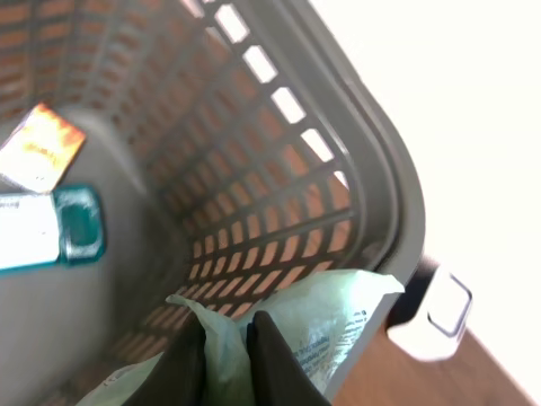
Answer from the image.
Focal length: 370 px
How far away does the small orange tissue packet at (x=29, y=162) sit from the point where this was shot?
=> 0.338m
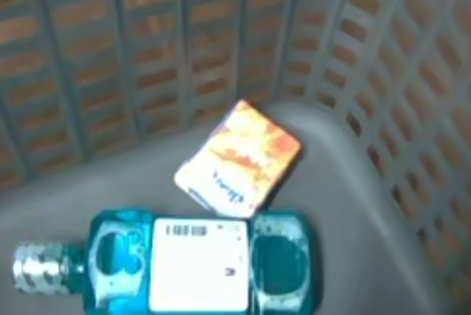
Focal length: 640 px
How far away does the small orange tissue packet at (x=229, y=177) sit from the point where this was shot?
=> 0.415m
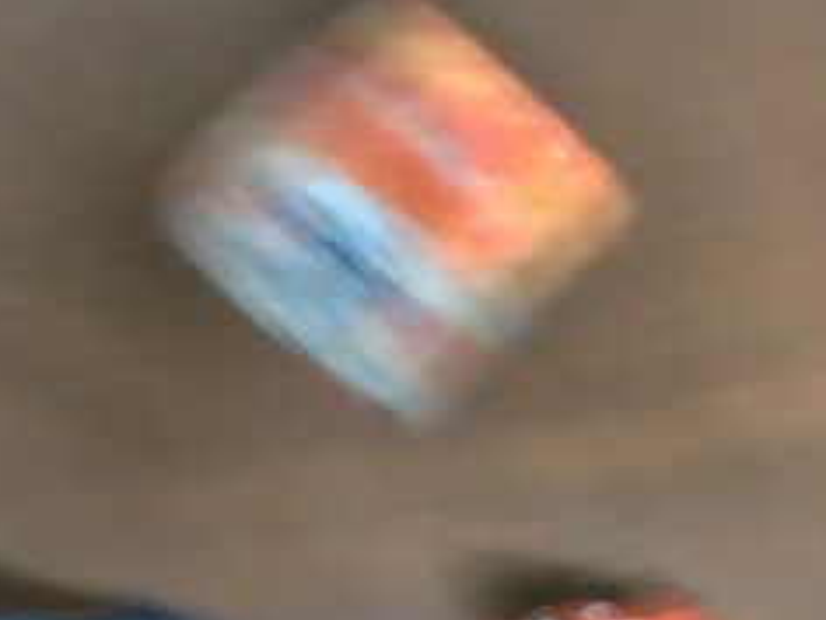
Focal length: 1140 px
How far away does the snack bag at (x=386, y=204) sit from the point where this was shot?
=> 0.210m
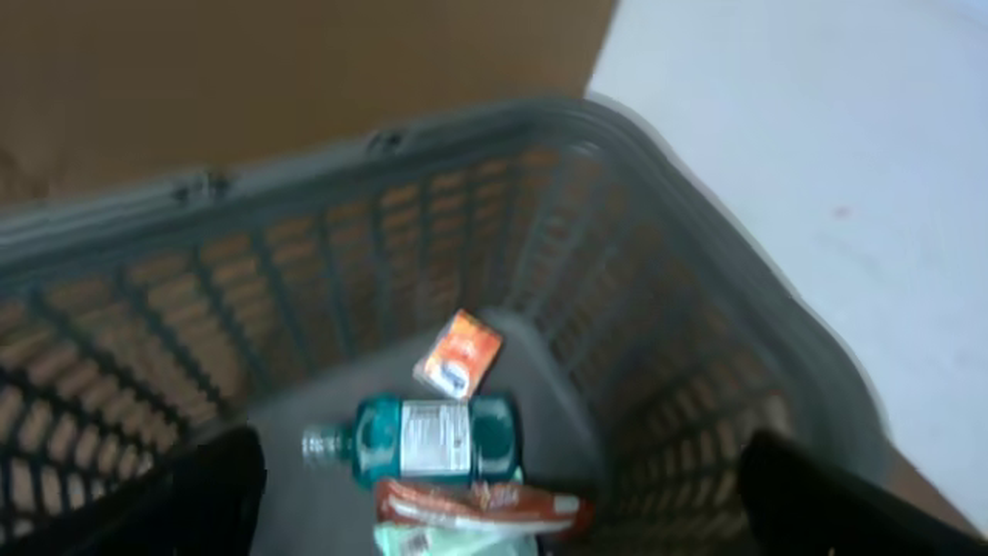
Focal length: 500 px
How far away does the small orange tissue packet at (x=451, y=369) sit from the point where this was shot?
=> 0.459m
